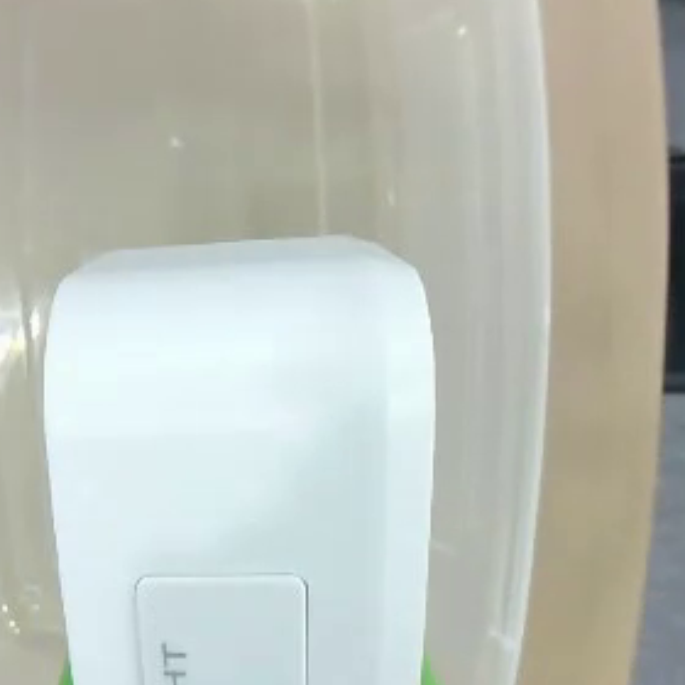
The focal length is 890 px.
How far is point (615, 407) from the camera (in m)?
0.374
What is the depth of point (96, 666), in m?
0.104
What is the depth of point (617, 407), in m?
0.374
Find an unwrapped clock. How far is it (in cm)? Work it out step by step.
Pixel: (236, 524)
Edges: (62, 599), (424, 599)
Span in pixels = 424 − 62 = 362 px
Actual span ≈ 4.3 cm
Depth = focal length × actual span ÷ span in pixels = 890 × 4.3 ÷ 362 = 10.6 cm
